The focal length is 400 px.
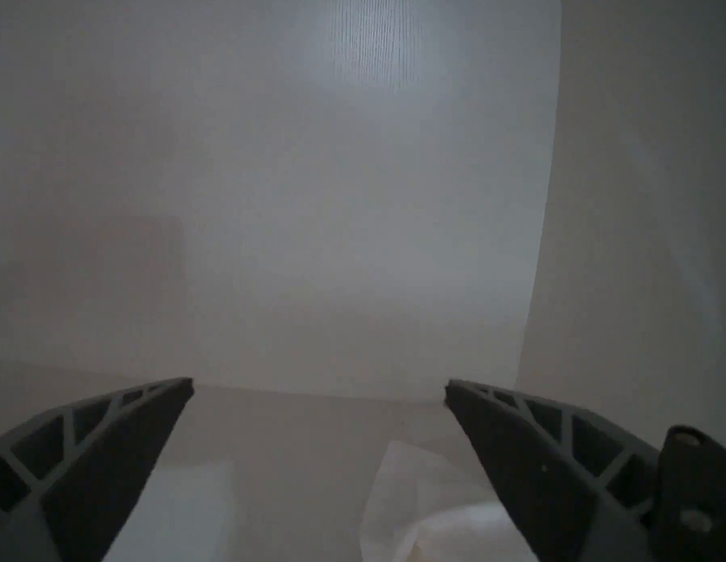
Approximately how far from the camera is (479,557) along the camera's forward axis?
0.239 metres

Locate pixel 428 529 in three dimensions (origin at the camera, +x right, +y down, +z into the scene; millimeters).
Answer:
(49, 180, 274)

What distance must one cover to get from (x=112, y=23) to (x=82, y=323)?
1.455 feet

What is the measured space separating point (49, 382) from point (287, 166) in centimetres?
51.5

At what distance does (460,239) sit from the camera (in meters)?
0.496

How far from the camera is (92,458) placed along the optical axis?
6.3 centimetres

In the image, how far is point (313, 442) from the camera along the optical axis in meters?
0.481

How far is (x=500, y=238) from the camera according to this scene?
49.5 cm

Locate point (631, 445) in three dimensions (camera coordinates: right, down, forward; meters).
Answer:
(0.050, 0.030, 0.068)

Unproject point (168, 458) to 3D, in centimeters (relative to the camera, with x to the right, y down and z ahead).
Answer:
(-22.8, 21.3, 43.0)

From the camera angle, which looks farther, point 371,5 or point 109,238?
point 109,238

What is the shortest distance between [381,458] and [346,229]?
0.933 ft

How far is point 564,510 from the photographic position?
0.220 feet

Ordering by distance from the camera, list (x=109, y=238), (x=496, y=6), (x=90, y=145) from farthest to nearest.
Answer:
(x=109, y=238) → (x=90, y=145) → (x=496, y=6)

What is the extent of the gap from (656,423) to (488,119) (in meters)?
0.352

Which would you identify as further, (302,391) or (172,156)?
(302,391)

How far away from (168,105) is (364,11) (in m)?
0.267

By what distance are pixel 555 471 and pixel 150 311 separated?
0.588 meters

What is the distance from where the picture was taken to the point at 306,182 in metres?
0.482

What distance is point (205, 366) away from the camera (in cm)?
56.9

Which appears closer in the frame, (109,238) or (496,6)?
(496,6)

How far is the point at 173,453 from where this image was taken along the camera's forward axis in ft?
1.435

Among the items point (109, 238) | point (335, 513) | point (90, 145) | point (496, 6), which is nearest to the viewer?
point (335, 513)
